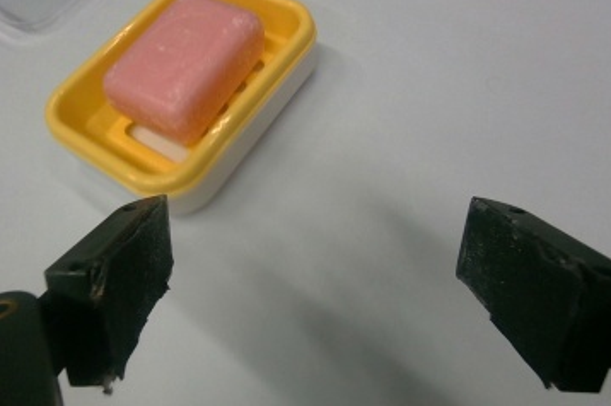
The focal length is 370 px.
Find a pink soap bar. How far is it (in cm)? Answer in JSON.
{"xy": [173, 79], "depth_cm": 17.2}
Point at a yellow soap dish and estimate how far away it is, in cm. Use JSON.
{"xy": [113, 135], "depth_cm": 19.7}
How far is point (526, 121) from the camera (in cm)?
19.3
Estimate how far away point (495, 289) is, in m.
0.084
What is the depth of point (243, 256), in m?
0.175
